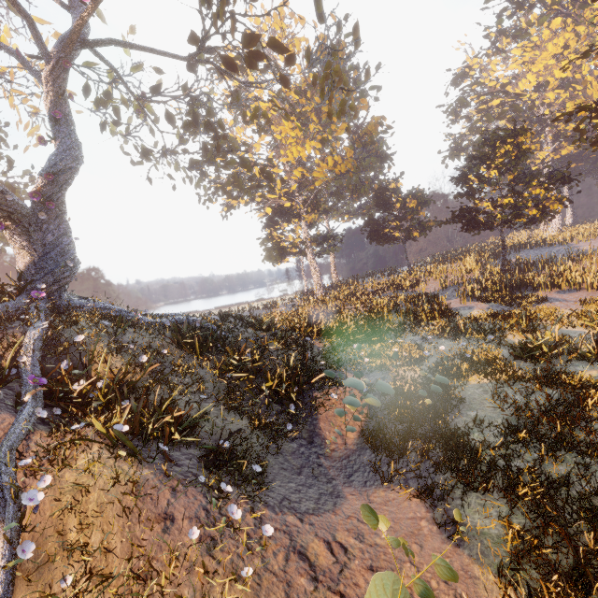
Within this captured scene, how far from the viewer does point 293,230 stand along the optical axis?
3597 centimetres

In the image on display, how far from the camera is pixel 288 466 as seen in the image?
7.64 metres

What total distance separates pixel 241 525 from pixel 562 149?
208 feet

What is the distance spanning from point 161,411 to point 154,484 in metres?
1.75

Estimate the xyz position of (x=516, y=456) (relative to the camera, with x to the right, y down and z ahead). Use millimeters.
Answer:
(5202, 3770, 7160)

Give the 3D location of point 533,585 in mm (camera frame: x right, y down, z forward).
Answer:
(3734, 4568, 4770)

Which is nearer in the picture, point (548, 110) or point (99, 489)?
point (99, 489)

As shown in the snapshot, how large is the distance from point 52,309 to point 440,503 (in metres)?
13.2

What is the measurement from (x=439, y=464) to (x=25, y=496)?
8.11 metres

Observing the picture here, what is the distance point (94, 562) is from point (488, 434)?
8.75 meters

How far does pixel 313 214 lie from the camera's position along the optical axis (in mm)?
35781

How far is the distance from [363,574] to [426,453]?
3616mm

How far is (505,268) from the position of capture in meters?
25.3

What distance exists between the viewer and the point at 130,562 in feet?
14.0

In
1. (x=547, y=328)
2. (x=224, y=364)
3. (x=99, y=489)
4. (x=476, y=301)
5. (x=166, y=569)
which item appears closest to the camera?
(x=166, y=569)

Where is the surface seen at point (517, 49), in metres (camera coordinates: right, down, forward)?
(32.93, -37.72, 45.12)

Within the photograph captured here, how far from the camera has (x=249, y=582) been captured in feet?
14.4

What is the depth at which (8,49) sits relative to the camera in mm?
11867

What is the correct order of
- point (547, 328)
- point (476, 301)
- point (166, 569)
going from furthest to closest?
point (476, 301) > point (547, 328) > point (166, 569)

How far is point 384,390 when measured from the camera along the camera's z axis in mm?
7980

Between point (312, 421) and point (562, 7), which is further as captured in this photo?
point (562, 7)

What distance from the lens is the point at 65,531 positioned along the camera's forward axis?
4594 mm

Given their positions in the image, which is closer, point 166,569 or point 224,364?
point 166,569
